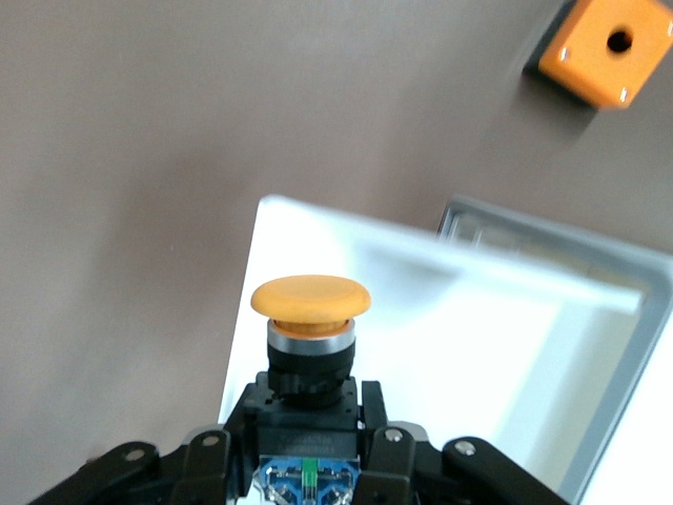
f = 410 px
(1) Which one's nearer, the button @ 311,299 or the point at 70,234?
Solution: the button @ 311,299
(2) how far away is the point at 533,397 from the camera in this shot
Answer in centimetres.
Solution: 32.6 centimetres
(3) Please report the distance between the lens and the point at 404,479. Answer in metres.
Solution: 0.091 metres
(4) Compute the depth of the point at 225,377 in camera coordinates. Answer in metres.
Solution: 0.483 metres
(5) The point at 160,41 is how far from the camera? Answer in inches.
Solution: 15.0 inches
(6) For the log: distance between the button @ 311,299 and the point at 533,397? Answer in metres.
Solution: 0.275 metres
